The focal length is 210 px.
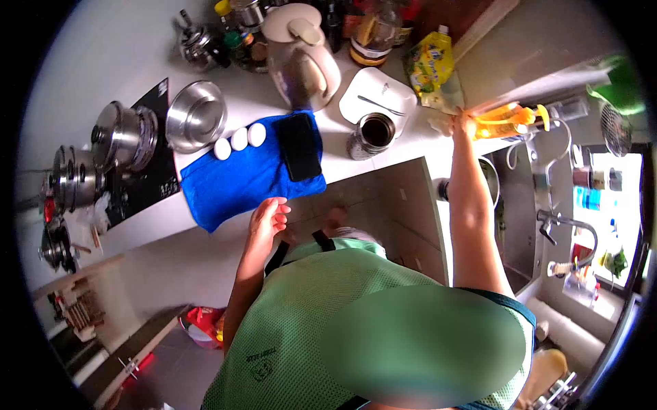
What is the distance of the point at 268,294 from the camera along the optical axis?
272mm

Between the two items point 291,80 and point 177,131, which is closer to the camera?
point 291,80

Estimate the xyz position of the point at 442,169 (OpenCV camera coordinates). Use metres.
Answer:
(0.282, -0.071, 0.506)

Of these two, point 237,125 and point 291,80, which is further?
point 237,125

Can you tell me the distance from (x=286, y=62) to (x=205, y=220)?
44.8cm

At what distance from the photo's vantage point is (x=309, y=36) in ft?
0.68

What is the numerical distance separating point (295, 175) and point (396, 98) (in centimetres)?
31.4

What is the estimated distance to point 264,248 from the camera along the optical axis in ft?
1.22

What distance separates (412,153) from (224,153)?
470mm

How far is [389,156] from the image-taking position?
50.5 cm

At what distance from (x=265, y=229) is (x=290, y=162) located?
0.574 ft

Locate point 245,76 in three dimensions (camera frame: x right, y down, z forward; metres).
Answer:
(-0.245, -0.326, 0.470)

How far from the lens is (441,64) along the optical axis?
33.8 centimetres

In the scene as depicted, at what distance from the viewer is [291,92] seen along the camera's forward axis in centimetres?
38.7

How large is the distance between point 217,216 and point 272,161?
216 mm

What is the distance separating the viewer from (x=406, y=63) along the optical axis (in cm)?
45.6

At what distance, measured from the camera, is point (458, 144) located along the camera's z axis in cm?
38.6

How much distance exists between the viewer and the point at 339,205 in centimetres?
131.4

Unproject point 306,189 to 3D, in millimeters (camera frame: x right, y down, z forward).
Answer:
(-69, -16, 488)

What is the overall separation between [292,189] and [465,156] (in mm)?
385
